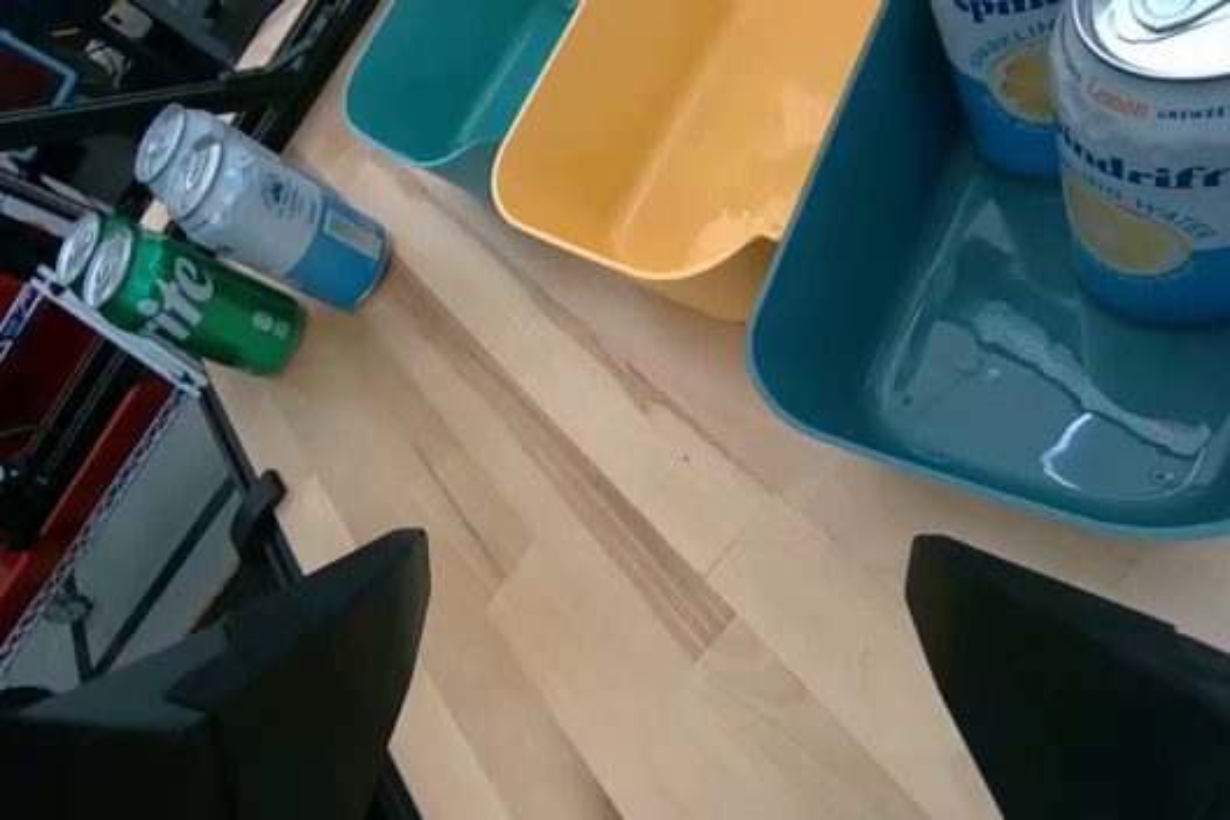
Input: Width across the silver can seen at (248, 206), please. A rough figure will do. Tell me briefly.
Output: Edge to edge, the silver can seen at (248, 206) spans 6 centimeters.
